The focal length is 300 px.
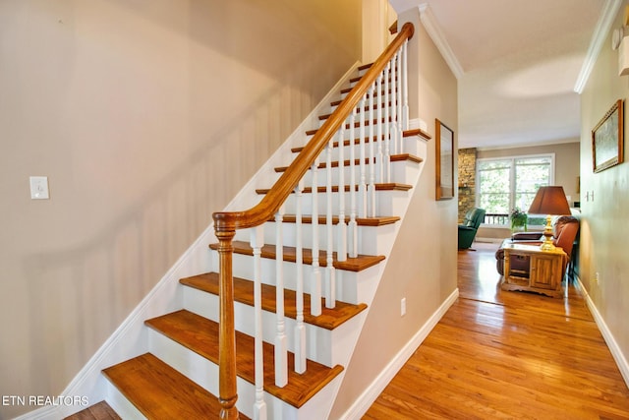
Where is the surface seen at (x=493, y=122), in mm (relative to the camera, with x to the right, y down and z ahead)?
(3283, -1601, 5402)

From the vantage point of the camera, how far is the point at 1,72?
4.38 feet

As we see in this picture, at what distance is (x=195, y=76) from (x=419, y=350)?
8.38 ft

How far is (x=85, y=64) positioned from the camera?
1572 millimetres

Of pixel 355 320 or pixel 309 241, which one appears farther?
pixel 309 241

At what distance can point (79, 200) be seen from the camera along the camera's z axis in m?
1.57

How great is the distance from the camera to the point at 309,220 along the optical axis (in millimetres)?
1852

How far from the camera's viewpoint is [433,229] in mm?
2508

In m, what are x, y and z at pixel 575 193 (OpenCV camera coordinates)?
(6.16, -0.39, 6.97)

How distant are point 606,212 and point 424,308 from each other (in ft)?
5.44

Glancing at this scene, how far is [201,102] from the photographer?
2094 mm

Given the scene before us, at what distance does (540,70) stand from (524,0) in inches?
58.4

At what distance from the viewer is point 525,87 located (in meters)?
3.63

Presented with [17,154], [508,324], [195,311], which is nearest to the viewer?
[17,154]

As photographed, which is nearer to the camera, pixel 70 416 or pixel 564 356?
pixel 70 416

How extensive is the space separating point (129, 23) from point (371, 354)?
92.9 inches

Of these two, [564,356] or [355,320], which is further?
[564,356]

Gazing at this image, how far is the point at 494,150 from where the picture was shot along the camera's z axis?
7.86m

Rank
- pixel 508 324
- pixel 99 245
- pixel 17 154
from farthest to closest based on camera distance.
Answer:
pixel 508 324
pixel 99 245
pixel 17 154

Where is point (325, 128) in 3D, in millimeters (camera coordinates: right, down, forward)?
(52, -376, 1359)

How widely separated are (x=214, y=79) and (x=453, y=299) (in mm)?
3087

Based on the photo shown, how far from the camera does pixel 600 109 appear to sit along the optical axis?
103 inches

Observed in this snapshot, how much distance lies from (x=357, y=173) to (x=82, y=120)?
1642 mm
